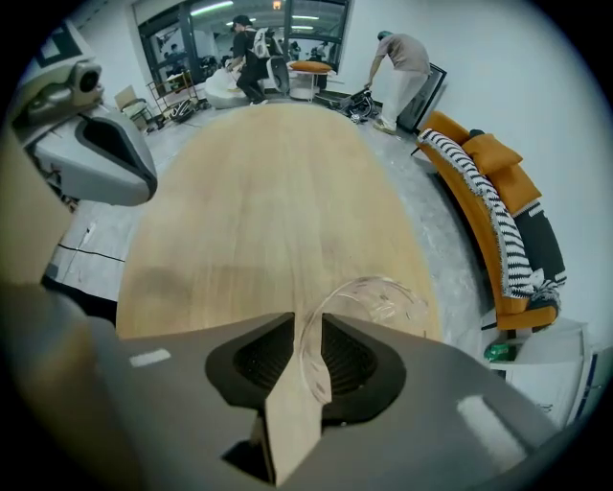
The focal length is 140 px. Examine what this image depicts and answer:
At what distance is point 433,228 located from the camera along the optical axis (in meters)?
0.785

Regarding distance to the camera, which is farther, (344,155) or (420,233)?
(420,233)

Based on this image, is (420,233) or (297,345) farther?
(420,233)

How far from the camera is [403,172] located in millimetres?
1005

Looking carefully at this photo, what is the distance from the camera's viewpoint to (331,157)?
0.258 meters

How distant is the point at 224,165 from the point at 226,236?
157 mm

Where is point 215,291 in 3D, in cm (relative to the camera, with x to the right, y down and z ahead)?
(-10.6, 5.6, 14.5)

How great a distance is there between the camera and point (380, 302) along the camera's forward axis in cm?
15.4

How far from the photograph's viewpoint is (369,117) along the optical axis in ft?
4.578

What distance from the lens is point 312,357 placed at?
12.6 centimetres

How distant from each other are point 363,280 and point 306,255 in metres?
0.074

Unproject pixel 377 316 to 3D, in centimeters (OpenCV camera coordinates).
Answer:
(7.8, 8.3, 14.3)

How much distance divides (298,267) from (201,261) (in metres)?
0.122

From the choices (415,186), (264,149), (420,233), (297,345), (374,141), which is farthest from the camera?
(374,141)

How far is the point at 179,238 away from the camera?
6.53 inches

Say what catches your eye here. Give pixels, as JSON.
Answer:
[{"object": "clear cup", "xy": [375, 295]}, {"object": "sofa", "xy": [497, 200]}]

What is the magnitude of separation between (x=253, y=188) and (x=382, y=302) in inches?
9.48

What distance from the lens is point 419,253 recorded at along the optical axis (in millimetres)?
182
